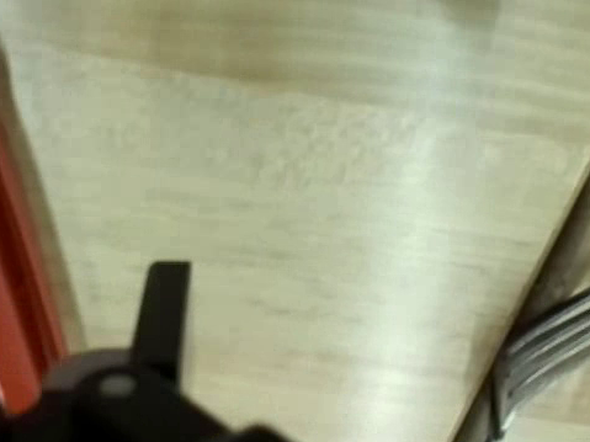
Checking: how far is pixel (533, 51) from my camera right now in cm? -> 21.5 cm.
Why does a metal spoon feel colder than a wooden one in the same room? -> Metal carries heat away from your hand faster than wood does.
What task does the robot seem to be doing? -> It may be getting ready to handle something on the wooden surface, but the exact task isn't clear.
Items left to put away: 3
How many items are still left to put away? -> 3 items
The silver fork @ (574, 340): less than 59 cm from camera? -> Yes.
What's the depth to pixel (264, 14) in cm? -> 20.2 cm.
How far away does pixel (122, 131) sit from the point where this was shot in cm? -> 21.4 cm.
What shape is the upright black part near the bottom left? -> A narrow, straight bar
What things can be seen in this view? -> There is a pale wooden surface, a red object at the left edge, a black gripper part, and some metal prongs at the lower right.
